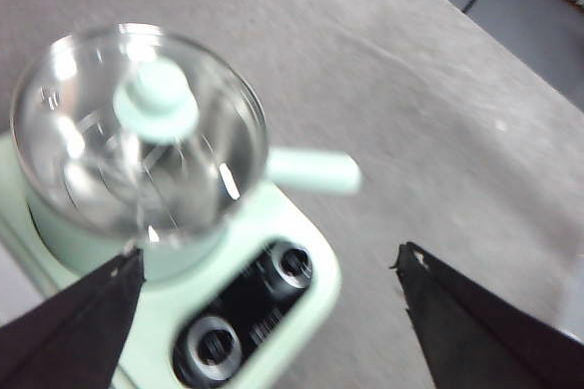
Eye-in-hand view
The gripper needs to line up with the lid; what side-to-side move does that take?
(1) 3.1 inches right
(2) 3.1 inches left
2
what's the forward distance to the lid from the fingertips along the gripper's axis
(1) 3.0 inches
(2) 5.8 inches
2
